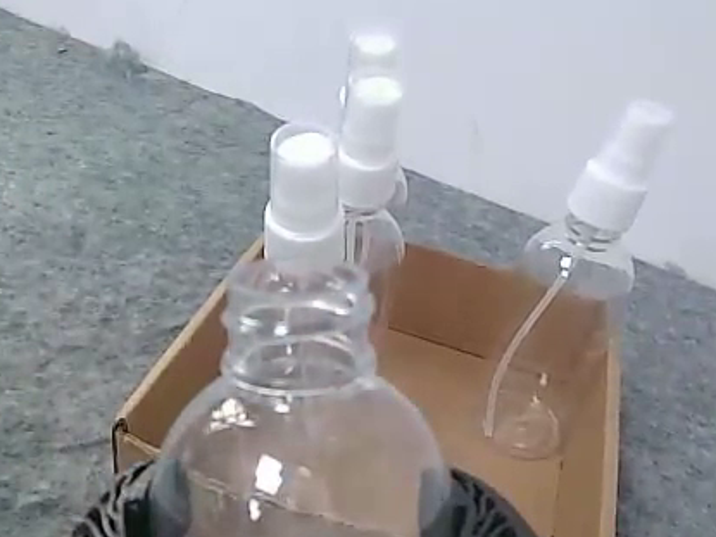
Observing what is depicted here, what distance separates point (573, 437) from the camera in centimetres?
32.6

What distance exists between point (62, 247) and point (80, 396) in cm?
11.0

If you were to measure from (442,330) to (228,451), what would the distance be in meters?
0.288

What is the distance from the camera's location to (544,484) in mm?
324

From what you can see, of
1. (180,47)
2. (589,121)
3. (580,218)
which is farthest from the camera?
(180,47)

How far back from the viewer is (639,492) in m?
0.336

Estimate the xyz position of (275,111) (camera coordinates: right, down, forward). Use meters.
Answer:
(-0.059, -0.112, 0.562)

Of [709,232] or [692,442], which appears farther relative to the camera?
[709,232]

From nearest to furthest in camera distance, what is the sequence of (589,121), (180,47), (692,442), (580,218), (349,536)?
1. (349,536)
2. (580,218)
3. (692,442)
4. (589,121)
5. (180,47)

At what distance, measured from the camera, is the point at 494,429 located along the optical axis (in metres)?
0.342

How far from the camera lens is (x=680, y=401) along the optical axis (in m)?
0.390

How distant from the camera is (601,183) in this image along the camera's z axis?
0.264m

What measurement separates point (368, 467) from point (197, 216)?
0.357 metres

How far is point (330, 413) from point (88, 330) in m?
0.275

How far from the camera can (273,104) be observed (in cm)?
55.9

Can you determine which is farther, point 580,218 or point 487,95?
point 487,95

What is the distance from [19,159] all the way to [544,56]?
31.4 centimetres

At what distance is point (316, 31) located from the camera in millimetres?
514

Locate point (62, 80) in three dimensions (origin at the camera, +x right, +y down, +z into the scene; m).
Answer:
(-0.213, -0.135, 0.569)

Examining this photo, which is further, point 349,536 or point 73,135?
point 73,135

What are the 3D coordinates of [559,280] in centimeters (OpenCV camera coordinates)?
(7.7, 0.5, 30.1)

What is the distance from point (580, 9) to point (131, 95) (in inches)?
12.30

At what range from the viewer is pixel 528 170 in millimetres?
493
